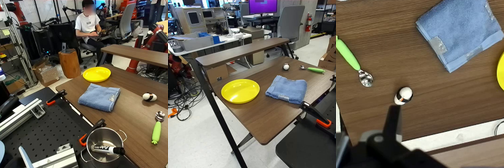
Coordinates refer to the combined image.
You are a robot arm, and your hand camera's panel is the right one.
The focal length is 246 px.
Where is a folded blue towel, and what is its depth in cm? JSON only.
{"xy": [460, 24], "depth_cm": 57.2}
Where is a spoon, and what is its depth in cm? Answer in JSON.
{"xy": [346, 54], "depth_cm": 56.7}
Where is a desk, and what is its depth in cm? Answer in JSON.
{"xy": [386, 41], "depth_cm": 59.5}
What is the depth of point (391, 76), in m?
0.64
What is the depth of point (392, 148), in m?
0.11
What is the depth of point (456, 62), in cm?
63.1
